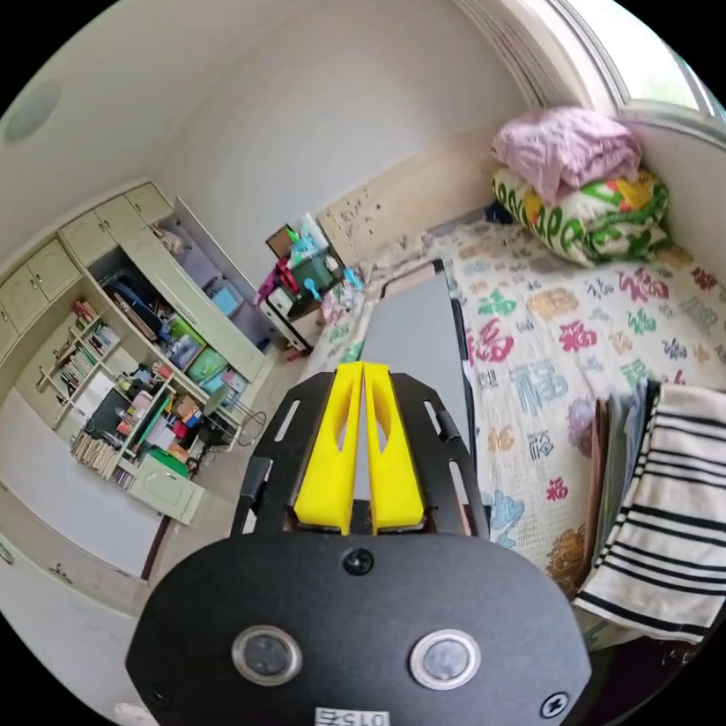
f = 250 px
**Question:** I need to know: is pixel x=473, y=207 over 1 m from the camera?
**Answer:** yes

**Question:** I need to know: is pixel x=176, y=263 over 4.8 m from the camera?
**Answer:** no

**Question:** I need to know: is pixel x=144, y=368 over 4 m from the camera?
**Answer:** no

